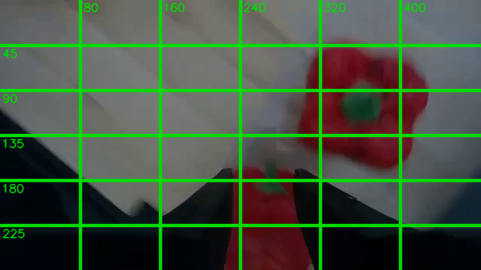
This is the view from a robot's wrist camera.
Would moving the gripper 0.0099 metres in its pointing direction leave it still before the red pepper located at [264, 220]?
yes
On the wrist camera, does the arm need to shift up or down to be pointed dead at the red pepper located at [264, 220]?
Direction: down.
